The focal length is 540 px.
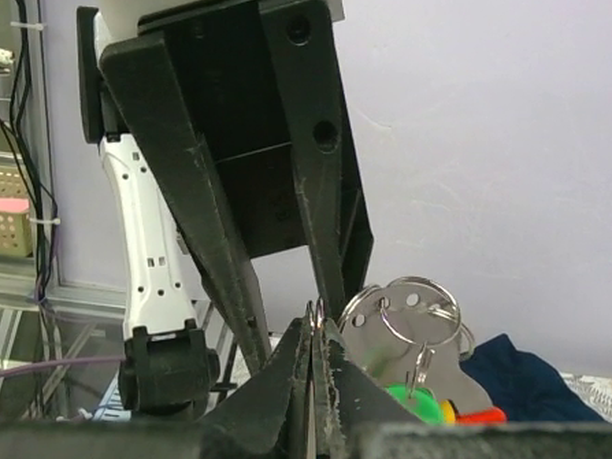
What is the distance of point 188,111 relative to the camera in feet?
0.548

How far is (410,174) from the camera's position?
75.8 cm

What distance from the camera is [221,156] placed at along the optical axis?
184mm

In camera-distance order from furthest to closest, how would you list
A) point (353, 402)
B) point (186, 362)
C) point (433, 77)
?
point (433, 77) → point (186, 362) → point (353, 402)

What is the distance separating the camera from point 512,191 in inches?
29.99

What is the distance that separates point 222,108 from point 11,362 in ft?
2.113

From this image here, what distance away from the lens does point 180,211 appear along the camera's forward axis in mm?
173

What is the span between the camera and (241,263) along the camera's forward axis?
7.16 inches

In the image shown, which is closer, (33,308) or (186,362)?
(186,362)

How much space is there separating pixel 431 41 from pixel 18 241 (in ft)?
2.302

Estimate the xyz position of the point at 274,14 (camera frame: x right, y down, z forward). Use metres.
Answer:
(-0.009, -0.061, 0.157)

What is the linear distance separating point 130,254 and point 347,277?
33.8cm

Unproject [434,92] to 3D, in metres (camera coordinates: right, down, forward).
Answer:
(0.170, -0.181, 0.716)

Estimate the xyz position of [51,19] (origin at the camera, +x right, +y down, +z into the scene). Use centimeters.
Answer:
(-32.0, -26.3, 69.0)

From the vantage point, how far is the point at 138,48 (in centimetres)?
15.6

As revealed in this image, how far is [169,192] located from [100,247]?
2.271 feet

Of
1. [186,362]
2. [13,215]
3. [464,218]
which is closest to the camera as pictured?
[186,362]

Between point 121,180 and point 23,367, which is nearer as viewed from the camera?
point 121,180

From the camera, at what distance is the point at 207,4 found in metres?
0.158

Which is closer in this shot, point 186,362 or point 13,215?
point 186,362

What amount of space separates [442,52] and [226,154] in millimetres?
588

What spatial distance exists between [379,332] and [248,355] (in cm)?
4.3

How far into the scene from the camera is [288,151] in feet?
0.613
